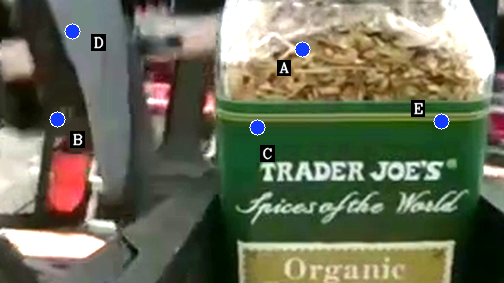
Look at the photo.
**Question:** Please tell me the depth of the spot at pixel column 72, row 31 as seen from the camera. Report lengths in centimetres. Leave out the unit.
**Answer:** 14.3

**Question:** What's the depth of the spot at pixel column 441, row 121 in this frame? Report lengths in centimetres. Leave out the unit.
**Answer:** 7.8

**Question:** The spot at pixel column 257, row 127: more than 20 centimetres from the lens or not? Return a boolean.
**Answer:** False

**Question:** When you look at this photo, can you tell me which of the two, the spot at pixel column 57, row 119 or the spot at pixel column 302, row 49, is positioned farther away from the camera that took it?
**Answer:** spot at pixel column 57, row 119

